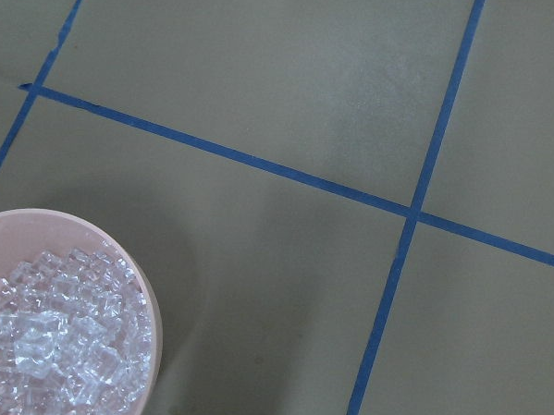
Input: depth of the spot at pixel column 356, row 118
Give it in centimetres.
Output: 42.3 cm
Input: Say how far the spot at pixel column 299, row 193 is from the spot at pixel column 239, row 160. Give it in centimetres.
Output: 6.8 cm
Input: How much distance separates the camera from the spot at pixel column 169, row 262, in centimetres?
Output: 40.3 cm
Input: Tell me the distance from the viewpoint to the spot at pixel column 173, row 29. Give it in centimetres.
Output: 45.4 cm
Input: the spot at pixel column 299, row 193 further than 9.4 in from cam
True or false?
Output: true
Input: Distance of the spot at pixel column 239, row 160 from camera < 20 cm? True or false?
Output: false
